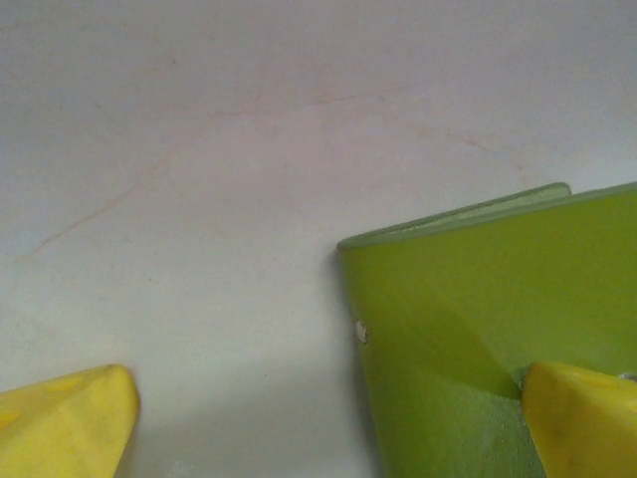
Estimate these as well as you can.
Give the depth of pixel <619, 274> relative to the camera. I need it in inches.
4.1

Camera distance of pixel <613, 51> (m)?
0.123

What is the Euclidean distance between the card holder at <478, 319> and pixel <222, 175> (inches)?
2.9

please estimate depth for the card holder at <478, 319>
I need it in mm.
101

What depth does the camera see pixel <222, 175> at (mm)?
97

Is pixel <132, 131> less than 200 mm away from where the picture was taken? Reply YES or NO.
YES

